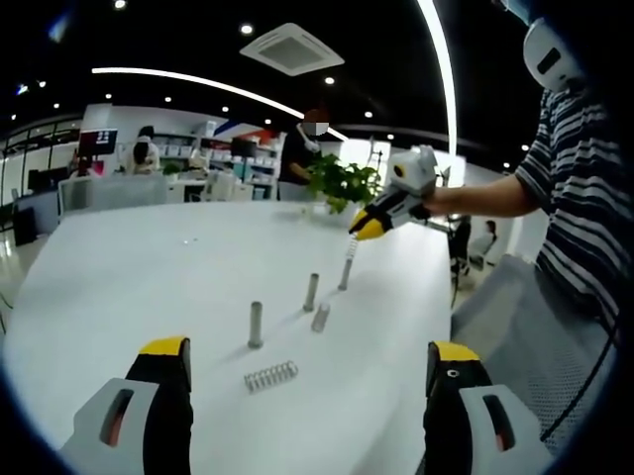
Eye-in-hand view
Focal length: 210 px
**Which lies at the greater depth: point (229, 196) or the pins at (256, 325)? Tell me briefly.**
Looking at point (229, 196) and the pins at (256, 325), the one further back is point (229, 196).

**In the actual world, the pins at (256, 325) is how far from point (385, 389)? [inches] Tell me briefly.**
Between the pins at (256, 325) and point (385, 389), the distance is 6 inches.

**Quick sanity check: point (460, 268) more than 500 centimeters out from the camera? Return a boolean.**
False

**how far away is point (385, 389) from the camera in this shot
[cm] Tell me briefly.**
The distance from the camera to point (385, 389) is 17 centimeters.

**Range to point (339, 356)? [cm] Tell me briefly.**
Point (339, 356) appears at a camera distance of 22 centimeters.

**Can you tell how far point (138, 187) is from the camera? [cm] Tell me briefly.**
Point (138, 187) lies at roughly 78 centimeters from the camera.

